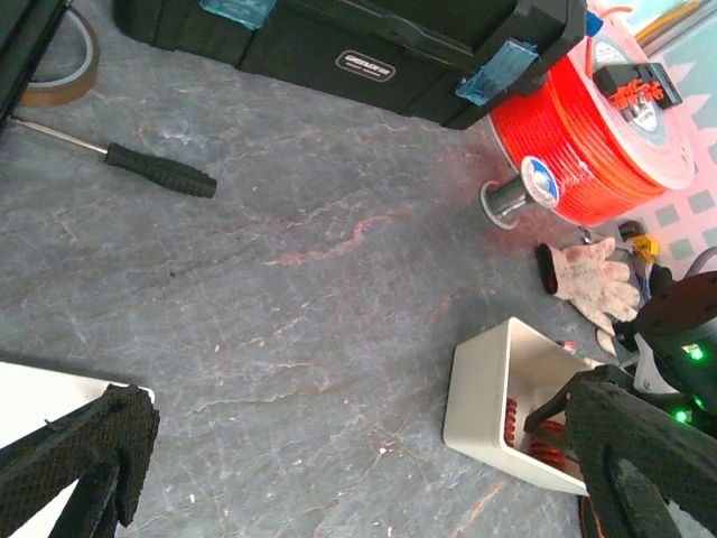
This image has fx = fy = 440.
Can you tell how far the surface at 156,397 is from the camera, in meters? I'd estimate 0.270 meters.
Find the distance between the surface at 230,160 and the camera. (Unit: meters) It's about 0.359 meters away.
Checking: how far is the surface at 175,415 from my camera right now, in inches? 10.7 inches from the camera.
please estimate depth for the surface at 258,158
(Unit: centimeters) Depth: 37.5 centimeters.
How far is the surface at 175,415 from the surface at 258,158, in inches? I'd say 8.5 inches.
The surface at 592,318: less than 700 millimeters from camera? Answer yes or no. yes
